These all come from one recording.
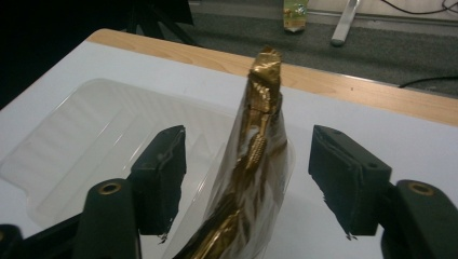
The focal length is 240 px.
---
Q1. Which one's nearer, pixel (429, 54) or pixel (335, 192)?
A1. Pixel (335, 192)

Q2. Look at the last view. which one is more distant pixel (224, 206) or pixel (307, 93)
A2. Pixel (307, 93)

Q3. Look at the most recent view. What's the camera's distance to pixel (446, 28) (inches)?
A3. 49.3 inches

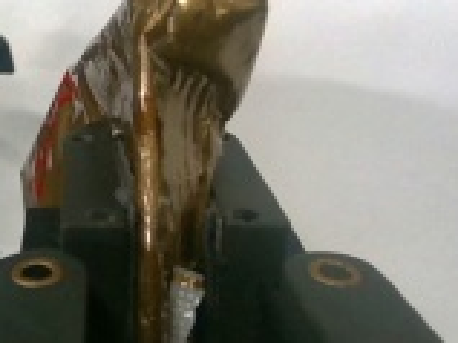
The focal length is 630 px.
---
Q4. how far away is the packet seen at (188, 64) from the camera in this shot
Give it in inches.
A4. 3.6 inches

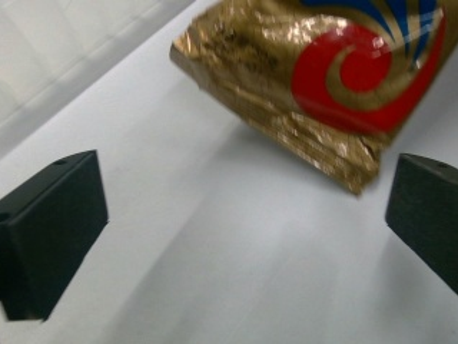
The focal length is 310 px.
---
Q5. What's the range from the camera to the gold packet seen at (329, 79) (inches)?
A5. 4.4 inches

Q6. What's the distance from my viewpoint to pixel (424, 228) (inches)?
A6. 3.1 inches

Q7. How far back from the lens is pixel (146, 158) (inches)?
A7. 6.0 inches

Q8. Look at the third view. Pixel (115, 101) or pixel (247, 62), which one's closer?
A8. Pixel (247, 62)

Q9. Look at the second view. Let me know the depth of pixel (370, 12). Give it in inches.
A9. 9.5 inches

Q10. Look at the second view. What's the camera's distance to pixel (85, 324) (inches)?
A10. 2.6 inches

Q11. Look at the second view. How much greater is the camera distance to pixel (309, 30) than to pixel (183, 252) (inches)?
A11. 6.5 inches

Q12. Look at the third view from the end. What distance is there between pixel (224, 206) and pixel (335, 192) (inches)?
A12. 1.7 inches

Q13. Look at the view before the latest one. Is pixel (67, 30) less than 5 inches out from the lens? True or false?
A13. False

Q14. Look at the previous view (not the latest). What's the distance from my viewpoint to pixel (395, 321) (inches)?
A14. 2.9 inches

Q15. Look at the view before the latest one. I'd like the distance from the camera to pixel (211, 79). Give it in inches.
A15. 3.7 inches

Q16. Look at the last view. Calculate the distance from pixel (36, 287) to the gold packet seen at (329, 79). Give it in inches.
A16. 4.2 inches

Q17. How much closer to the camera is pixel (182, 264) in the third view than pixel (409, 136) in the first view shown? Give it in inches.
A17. 5.3 inches

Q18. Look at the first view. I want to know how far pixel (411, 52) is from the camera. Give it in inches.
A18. 47.2 inches

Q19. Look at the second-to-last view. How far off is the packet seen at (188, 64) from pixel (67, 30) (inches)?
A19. 10.0 inches

